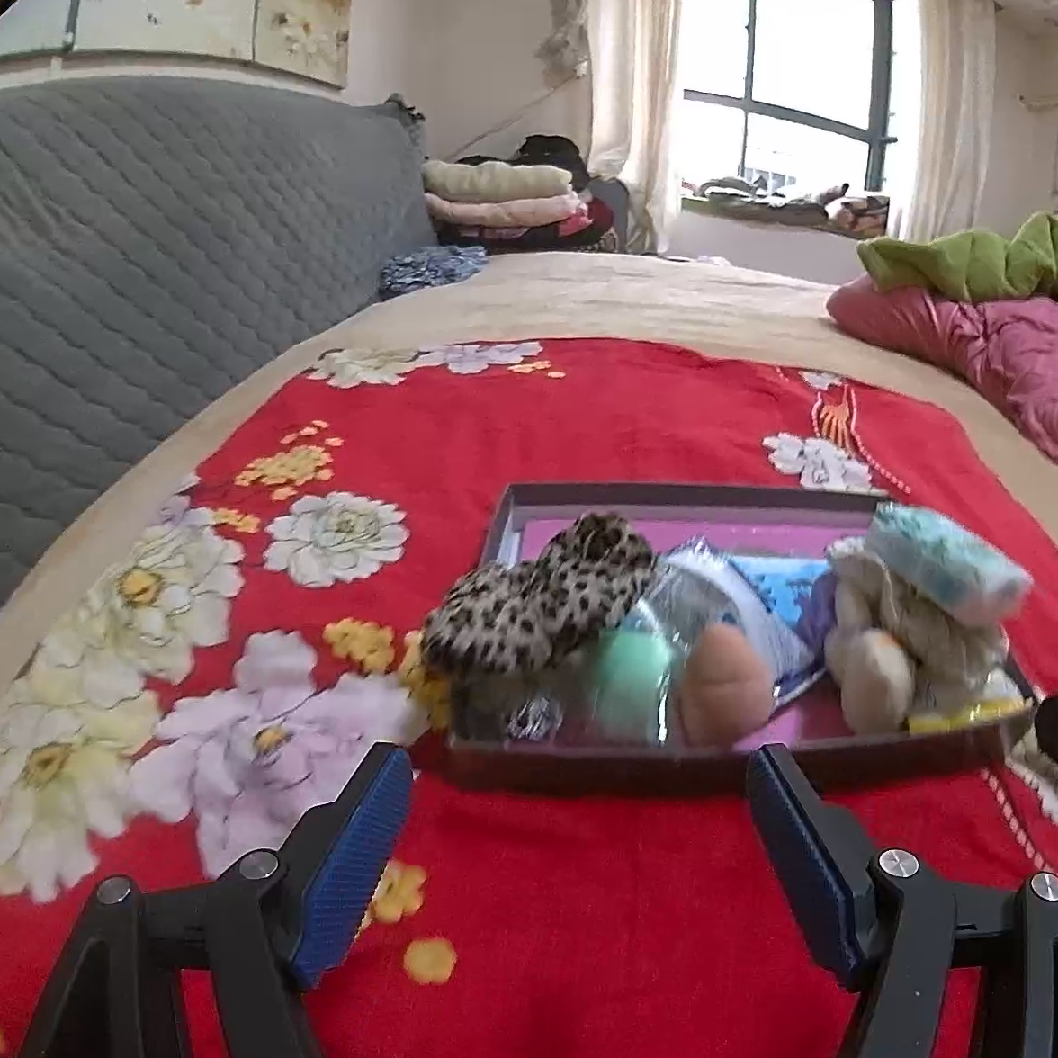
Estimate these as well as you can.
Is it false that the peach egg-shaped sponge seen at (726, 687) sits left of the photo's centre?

Yes

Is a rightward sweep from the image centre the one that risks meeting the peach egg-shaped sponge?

Yes

